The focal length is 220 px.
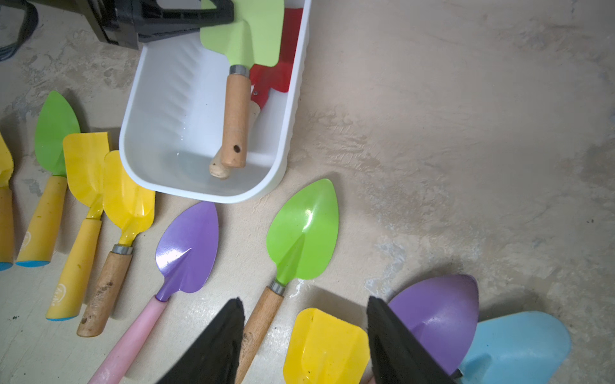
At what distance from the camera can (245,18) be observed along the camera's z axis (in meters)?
0.207

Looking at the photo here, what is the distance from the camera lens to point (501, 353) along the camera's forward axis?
198mm

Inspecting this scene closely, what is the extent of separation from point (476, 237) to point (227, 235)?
0.879 ft

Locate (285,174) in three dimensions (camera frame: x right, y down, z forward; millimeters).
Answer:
(-21, -17, 256)

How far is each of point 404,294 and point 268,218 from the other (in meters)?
0.160

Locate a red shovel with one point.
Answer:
[286,73]

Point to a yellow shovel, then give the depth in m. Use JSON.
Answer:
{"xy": [326, 345], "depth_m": 0.215}

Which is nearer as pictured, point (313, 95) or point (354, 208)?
point (354, 208)

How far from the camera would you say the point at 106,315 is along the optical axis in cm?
23.8

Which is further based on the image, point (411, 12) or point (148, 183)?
point (411, 12)

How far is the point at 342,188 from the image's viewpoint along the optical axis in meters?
0.246

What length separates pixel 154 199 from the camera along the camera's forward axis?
0.847 ft

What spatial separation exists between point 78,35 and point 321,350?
0.525 m

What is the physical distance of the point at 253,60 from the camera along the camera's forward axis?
22.2cm

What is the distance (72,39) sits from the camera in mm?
326

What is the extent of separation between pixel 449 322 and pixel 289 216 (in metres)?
0.181

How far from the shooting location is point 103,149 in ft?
0.887

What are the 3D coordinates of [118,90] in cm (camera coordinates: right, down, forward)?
(-26.0, -13.1, 30.2)

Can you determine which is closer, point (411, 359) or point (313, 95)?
point (411, 359)
